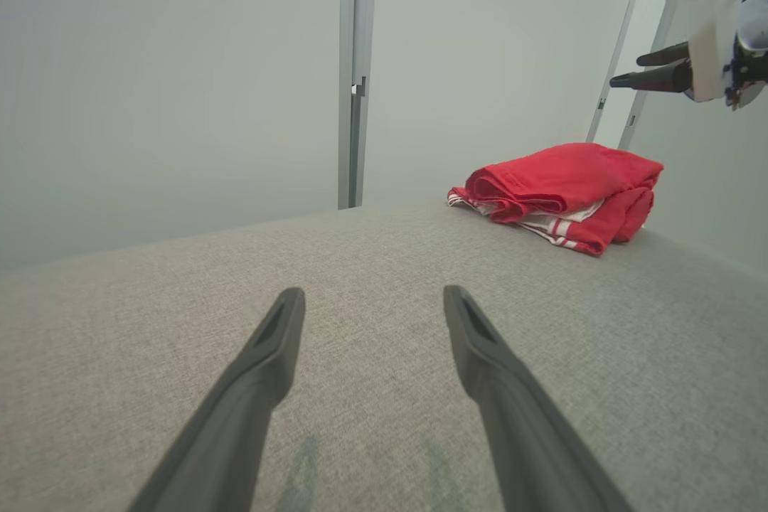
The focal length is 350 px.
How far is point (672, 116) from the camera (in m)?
1.023
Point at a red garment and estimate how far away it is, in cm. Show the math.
Position in the image: (557, 185)
Edges: (484, 167), (648, 215)
Size in pixels = √((648 − 484)² + (215 − 167)²) = 171 px
Physical size ≈ 18.0 cm
Depth = focal length × physical size / size in pixels = 350 × 18.0 / 171 = 36.8 cm
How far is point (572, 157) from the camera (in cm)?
41.1
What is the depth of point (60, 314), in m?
0.196
